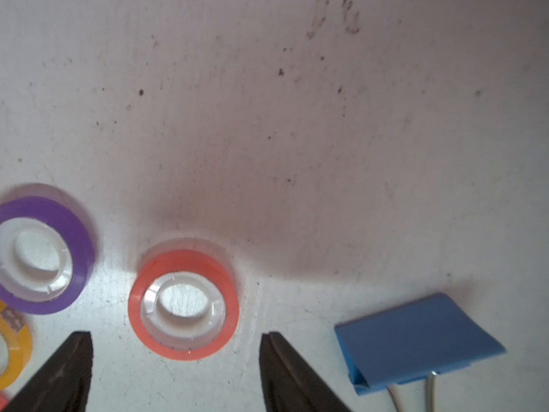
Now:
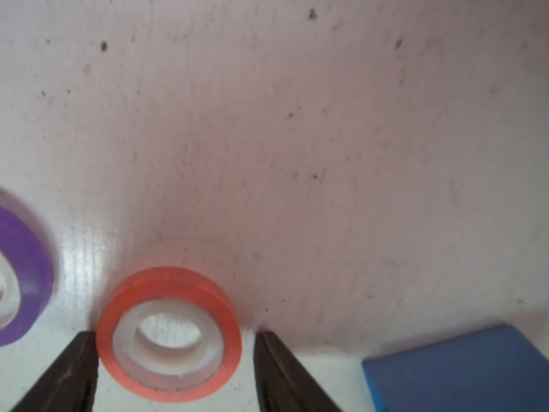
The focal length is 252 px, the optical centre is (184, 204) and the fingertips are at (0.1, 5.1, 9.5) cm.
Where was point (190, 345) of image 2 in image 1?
[199, 313]
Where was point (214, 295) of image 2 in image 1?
[218, 269]
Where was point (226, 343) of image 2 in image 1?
[227, 310]
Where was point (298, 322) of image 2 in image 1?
[282, 293]
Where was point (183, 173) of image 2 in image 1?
[194, 178]
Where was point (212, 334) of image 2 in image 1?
[216, 302]
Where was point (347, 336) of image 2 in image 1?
[321, 305]
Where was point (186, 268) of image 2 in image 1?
[196, 250]
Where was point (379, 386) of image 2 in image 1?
[348, 347]
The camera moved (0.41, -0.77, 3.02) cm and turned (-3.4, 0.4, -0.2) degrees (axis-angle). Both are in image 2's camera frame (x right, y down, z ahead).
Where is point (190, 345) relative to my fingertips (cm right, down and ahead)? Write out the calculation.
In image 1: (199, 313)
Lens distortion: small
With the camera's turn undone = (199, 313) rotated by (3.4, -0.4, 0.2) degrees = (197, 296)
Disparity in y = 296 − 345 = -49 px
Pixels from centre = 296 − 204 = 92 px
Depth = (focal length × move down − pixels from centre × move ahead) ÷ disparity = (252 × (-0.77) − 92 × 3.02) ÷ (-49) = (-194.04 − 277.84) ÷ (-49) = -471.88 ÷ (-49) = 9.6 cm
Right of the camera ≈ 0.3 cm
Down from the camera ≈ 5.0 cm
From the fingertips = (right, down, depth) − fingertips = (0.3, 5.0, 9.6) − (0.1, 5.1, 9.5) = (0.2, -0.1, 0.1) cm
Would closing now pinch that exact spot? yes
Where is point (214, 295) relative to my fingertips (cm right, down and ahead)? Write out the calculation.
In image 1: (218, 269)
Lens distortion: small
With the camera's turn undone = (218, 269) rotated by (3.4, -0.4, 0.2) degrees = (216, 253)
Disparity in y = 253 − 295 = -42 px
Pixels from centre = 253 − 204 = 49 px
Depth = (focal length × move down − pixels from centre × move ahead) ÷ disparity = (252 × (-0.77) − 49 × 3.02) ÷ (-42) = (-194.04 − 147.98) ÷ (-42) = -342.02 ÷ (-42) = 8.1 cm
Right of the camera = (x − centre x) × depth ÷ focal length = (214 − 184) × 8.1 ÷ 252 = 1.0 cm
Down from the camera = (y − centre y) × depth ÷ focal length = (295 − 204) × 8.1 ÷ 252 = 2.9 cm
From the fingertips = (right, down, depth) − fingertips = (1.0, 2.9, 8.1) − (0.1, 5.1, 9.5) = (0.9, -2.2, -1.4) cm
Would closing now pinch that exact spot? no
